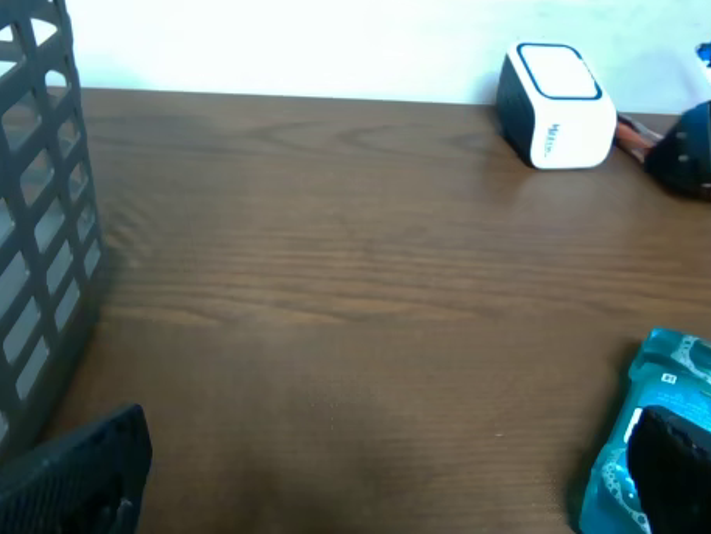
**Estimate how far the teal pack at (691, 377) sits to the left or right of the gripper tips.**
Right by 0.154 m

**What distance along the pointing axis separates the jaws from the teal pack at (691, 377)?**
0.129 m

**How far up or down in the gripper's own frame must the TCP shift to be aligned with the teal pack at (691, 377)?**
Down by 0.094 m

